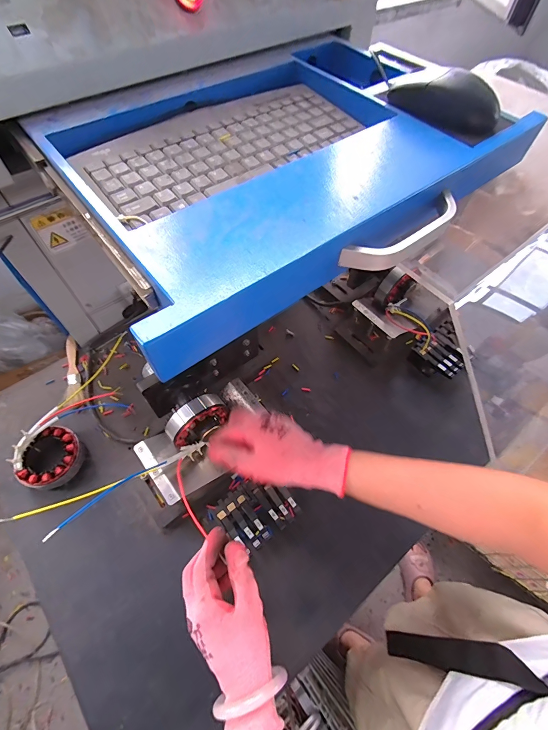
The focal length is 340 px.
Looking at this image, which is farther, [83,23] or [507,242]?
[507,242]

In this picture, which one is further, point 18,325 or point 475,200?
point 475,200

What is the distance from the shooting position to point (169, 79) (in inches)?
14.50

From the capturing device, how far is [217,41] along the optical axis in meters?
0.381

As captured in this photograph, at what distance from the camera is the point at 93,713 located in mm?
383

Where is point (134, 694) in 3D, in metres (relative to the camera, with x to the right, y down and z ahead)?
(-0.162, 0.381, 0.395)

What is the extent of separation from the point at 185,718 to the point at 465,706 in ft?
1.000

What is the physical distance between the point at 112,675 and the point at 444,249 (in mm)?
943

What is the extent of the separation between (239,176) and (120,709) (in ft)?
1.946

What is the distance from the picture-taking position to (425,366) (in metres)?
0.610

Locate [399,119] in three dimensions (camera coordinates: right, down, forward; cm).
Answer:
(13.2, -25.8, 35.9)

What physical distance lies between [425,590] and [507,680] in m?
0.818

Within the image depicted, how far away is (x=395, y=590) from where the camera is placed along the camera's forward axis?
1.119 meters

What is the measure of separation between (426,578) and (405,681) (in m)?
0.657

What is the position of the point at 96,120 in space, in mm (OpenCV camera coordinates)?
(-175, -241, 337)

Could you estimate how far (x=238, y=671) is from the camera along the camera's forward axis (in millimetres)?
296

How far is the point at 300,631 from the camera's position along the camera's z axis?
1.393ft

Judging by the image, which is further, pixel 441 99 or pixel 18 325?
pixel 18 325

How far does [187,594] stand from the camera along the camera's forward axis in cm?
33.9

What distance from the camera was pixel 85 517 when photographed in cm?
47.1

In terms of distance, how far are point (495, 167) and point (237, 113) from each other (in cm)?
33.0

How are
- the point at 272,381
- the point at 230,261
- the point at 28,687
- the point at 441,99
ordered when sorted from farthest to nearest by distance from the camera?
the point at 28,687, the point at 272,381, the point at 441,99, the point at 230,261

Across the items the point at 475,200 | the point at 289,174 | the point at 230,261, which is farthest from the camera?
the point at 475,200
